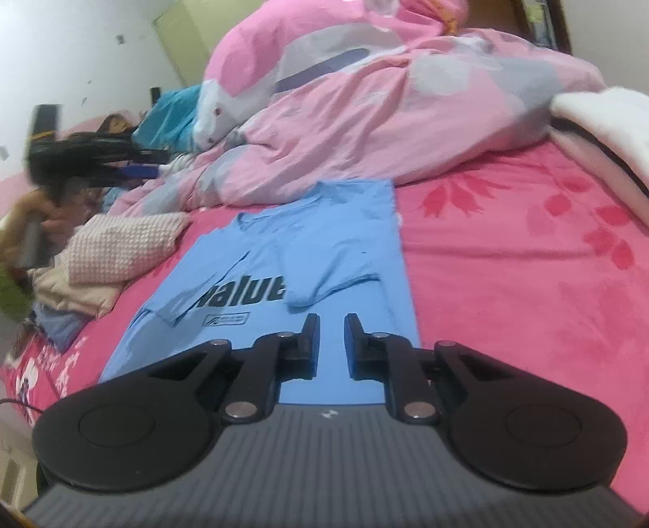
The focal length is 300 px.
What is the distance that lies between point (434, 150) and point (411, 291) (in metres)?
0.25

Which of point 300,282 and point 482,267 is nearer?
point 482,267

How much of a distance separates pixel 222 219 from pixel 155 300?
240mm

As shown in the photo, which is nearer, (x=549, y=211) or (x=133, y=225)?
(x=549, y=211)

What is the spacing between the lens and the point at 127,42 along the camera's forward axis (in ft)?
4.72

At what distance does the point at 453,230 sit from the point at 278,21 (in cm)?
61.1

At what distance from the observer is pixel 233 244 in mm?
520

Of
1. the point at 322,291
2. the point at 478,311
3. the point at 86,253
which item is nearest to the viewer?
the point at 478,311

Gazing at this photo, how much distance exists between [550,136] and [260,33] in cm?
66.1

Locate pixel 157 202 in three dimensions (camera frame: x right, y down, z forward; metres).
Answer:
(-0.493, -0.128, 0.763)

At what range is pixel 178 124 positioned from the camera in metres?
0.81

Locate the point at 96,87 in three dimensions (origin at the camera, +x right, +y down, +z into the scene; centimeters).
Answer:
(-142.4, -97.2, 124.4)

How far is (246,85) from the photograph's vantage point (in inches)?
26.39

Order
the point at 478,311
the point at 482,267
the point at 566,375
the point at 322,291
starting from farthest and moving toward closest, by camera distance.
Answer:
the point at 322,291 → the point at 482,267 → the point at 478,311 → the point at 566,375

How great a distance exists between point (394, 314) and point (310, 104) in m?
0.47

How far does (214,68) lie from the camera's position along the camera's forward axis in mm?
693

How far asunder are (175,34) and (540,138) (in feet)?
8.38

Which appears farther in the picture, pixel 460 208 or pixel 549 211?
pixel 460 208

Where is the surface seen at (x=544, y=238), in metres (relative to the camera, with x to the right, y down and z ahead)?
(0.230, -0.009, 0.266)

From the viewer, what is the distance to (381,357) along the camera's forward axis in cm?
8.8

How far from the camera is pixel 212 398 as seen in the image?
2.57 inches

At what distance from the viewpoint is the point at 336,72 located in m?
0.55

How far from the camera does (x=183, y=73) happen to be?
1963 mm
